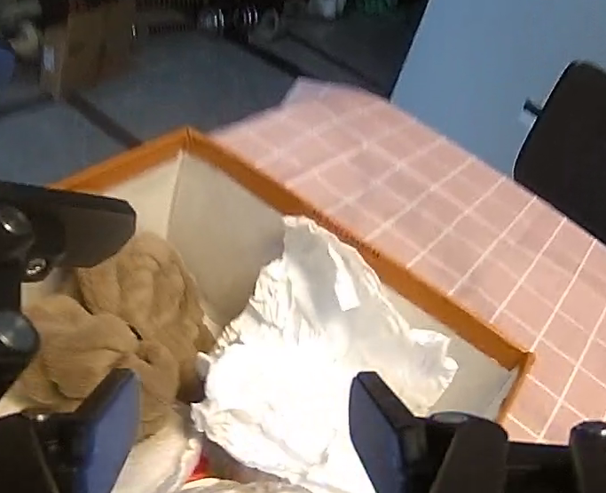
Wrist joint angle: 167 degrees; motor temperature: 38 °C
What is the depth value of the grey floor at <223, 72>?
=> 2.24 metres
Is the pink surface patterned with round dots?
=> No, it has white grid lines
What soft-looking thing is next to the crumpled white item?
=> A brown, fluffy cloth-like item
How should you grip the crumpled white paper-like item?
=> Gently, so it doesn't tear
What is the true 3D distance from the point at <111, 316> to the grey floor at <223, 72>?
=> 2.07 metres
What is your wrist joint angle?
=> 167 degrees
